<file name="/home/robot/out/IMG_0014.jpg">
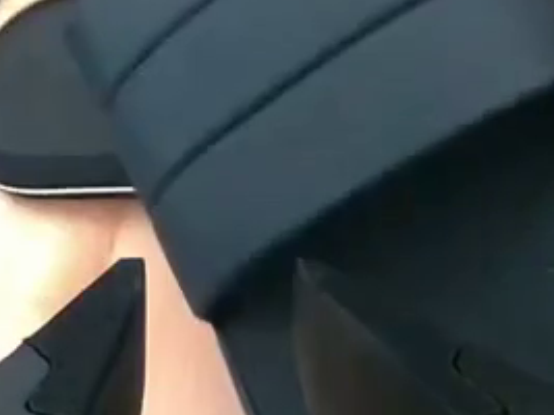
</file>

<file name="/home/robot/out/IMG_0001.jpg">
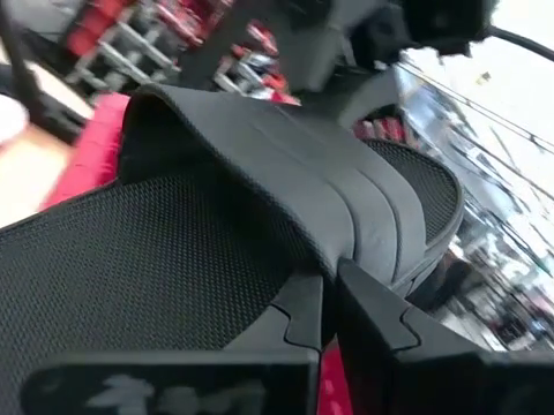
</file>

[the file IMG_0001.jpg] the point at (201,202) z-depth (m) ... 0.15
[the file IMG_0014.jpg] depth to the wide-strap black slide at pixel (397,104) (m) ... 0.11
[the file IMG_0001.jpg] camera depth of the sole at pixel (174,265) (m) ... 0.14
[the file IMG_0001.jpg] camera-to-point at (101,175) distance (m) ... 0.23
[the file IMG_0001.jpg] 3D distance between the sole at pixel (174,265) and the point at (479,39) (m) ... 0.20
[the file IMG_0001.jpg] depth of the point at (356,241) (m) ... 0.11
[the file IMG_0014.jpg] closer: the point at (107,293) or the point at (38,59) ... point at (107,293)
